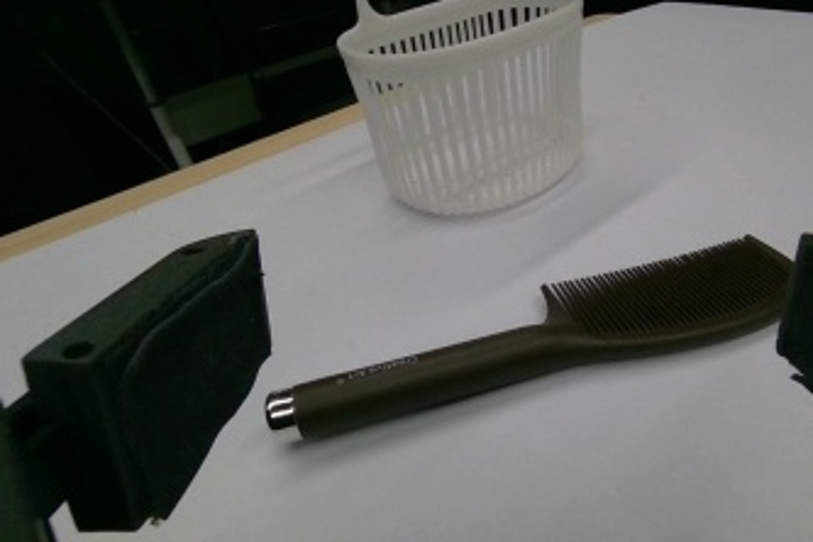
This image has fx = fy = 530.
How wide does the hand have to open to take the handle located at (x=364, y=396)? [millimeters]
The physical width of the handle located at (x=364, y=396) comes out to 19 mm.
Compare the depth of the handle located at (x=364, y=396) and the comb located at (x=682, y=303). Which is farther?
Between the handle located at (x=364, y=396) and the comb located at (x=682, y=303), the one lying at greater depth is the comb.
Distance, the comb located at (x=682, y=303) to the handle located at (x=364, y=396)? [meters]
The comb located at (x=682, y=303) and the handle located at (x=364, y=396) are 0.128 m apart.
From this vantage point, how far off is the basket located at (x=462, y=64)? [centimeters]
The basket located at (x=462, y=64) is at a depth of 23.7 cm.
